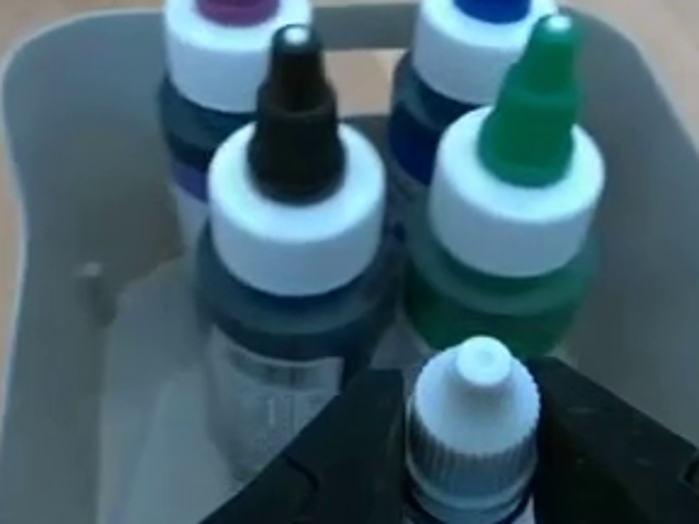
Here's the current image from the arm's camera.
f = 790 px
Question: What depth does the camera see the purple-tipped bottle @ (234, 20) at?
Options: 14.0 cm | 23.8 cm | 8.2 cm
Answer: 14.0 cm

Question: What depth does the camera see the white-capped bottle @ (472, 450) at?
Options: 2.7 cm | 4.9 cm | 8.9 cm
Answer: 8.9 cm

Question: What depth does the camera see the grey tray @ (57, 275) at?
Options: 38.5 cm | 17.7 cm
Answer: 17.7 cm

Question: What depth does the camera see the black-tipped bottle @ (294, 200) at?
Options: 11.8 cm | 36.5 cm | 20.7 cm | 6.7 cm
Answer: 11.8 cm

